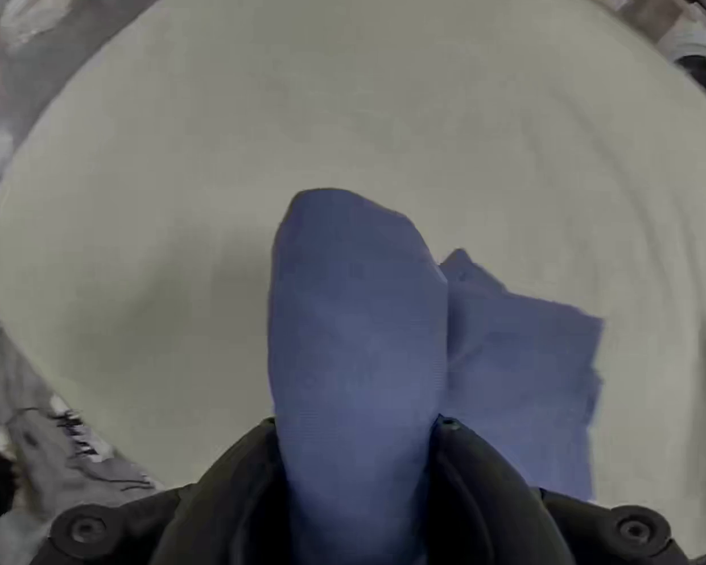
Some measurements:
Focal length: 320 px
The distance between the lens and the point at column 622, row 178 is 251 millimetres.
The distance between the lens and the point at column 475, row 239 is 219 millimetres.
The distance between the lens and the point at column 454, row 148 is 234 millimetres.
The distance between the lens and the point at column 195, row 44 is 239 millimetres.
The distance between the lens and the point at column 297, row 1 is 265 millimetres.
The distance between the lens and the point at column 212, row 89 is 228 millimetres.
